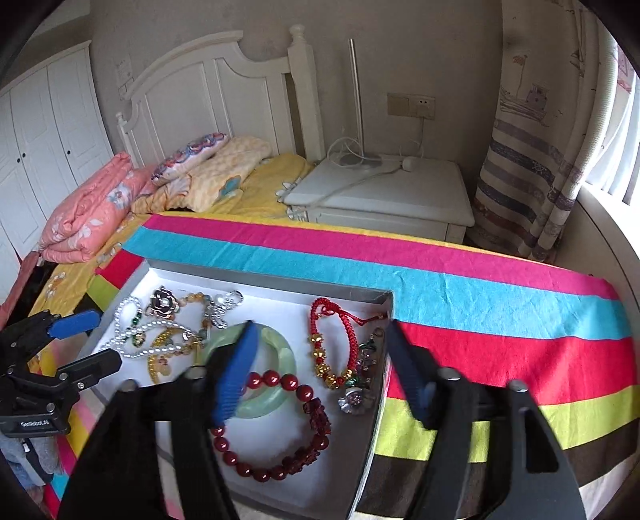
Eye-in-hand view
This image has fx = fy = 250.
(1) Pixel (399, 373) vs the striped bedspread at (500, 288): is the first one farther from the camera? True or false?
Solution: false
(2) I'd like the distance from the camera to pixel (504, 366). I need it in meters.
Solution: about 0.147 meters
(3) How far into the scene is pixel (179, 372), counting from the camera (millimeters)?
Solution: about 177 millimeters
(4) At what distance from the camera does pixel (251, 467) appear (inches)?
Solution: about 4.6 inches
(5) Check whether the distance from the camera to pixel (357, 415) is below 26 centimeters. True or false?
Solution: true
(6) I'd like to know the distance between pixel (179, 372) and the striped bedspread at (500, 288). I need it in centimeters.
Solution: about 31.7 centimeters
